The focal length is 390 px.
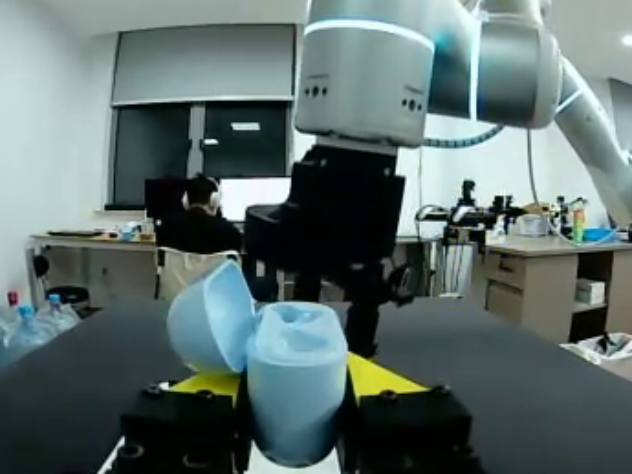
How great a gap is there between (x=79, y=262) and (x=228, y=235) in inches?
63.57

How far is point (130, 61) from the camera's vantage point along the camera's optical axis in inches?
108.84

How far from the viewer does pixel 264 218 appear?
24.3cm

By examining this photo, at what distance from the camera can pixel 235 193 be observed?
2.72m

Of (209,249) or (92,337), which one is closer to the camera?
(92,337)

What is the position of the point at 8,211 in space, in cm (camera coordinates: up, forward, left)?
(12.8, 188.2, 195.3)

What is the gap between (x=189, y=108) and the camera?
2.91 metres

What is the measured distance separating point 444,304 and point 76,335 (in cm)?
63.3

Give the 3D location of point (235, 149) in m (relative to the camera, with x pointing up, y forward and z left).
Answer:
(0.691, 2.941, 0.633)

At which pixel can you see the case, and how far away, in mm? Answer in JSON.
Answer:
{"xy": [295, 385], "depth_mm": 91}

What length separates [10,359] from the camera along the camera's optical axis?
120.2 cm

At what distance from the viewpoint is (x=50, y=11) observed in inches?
78.68

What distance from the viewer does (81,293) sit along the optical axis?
2.03 meters

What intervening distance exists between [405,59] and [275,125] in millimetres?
2849

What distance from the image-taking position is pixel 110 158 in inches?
112.09

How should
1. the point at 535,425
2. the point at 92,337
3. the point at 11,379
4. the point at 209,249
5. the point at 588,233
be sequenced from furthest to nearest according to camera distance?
the point at 588,233 > the point at 209,249 > the point at 92,337 > the point at 11,379 > the point at 535,425

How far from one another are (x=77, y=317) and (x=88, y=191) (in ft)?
5.05

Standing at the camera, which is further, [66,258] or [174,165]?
[174,165]
